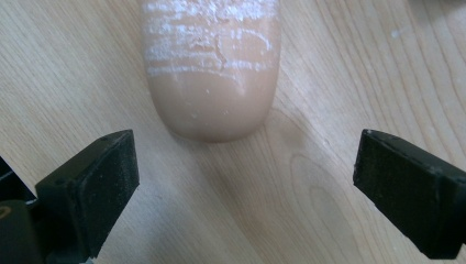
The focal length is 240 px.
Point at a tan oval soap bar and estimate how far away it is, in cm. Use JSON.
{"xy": [212, 37], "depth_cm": 9.0}
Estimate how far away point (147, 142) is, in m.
0.122
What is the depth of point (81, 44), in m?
0.113
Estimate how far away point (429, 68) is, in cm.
12.0
